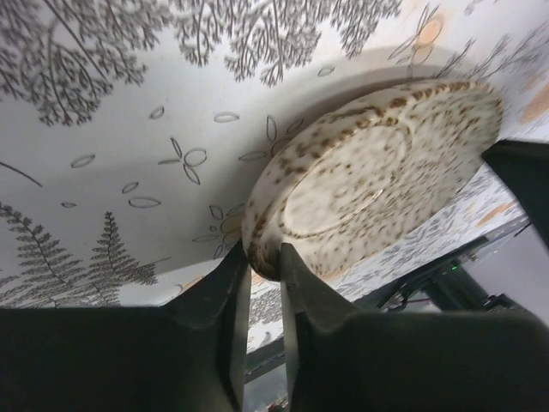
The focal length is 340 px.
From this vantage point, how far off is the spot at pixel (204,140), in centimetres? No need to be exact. 10 centimetres
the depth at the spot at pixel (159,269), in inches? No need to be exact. 5 inches
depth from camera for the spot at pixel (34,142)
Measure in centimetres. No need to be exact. 7 centimetres
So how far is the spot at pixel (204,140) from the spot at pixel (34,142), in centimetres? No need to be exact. 4 centimetres
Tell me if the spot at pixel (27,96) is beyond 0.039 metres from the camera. Yep
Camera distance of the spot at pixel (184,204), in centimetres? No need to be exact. 11 centimetres
